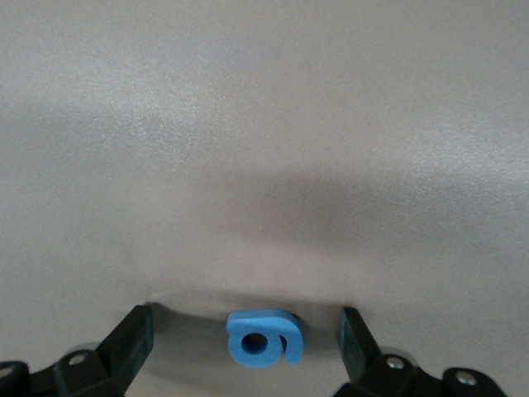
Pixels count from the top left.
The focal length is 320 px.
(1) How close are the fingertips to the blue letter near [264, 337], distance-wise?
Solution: Roughly 2.1 cm.
